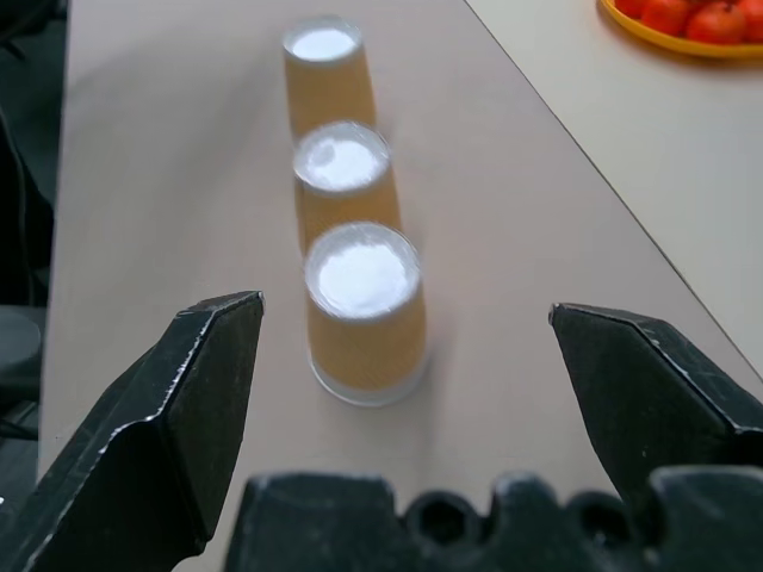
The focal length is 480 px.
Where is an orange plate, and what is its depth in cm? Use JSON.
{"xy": [689, 47], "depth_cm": 39.5}
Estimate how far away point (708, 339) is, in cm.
27.5
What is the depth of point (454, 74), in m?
0.425
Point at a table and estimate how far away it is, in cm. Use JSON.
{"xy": [179, 143], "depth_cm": 38.3}
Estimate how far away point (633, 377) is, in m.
0.074
